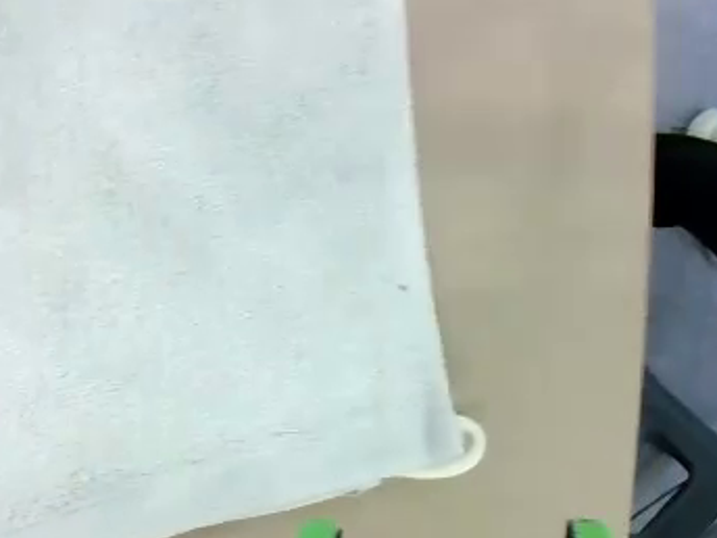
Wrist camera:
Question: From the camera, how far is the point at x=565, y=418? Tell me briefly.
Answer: The depth of the point at x=565, y=418 is 25.0 centimetres.

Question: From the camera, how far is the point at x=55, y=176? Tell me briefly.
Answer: The depth of the point at x=55, y=176 is 18.3 centimetres.

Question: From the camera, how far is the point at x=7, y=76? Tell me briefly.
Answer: The depth of the point at x=7, y=76 is 17.3 centimetres.

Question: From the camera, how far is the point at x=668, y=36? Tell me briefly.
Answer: The depth of the point at x=668, y=36 is 121.6 centimetres.

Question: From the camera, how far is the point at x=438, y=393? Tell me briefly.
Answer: The depth of the point at x=438, y=393 is 23.2 centimetres.

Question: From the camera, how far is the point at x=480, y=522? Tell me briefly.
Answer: The depth of the point at x=480, y=522 is 25.1 centimetres.

